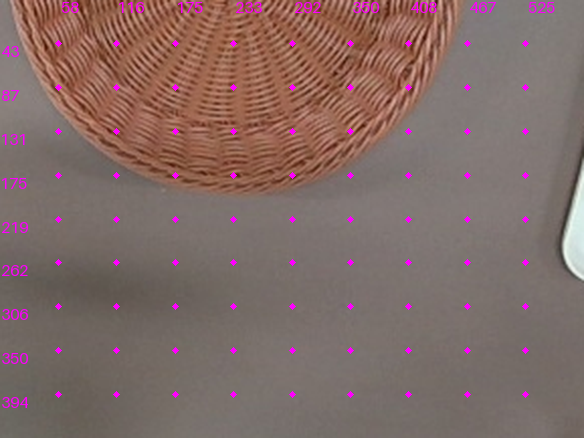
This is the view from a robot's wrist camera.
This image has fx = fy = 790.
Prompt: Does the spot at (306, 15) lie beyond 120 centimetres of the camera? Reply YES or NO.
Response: NO

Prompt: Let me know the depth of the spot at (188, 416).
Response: 67.0 centimetres

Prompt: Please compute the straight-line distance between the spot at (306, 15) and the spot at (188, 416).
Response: 34.7 centimetres

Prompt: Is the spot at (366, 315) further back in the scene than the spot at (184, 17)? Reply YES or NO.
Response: YES

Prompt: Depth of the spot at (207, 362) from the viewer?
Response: 65.5 centimetres

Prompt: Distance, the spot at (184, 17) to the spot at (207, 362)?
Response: 28.2 centimetres

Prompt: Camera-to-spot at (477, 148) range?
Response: 61.2 centimetres

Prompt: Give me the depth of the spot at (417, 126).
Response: 60.3 centimetres

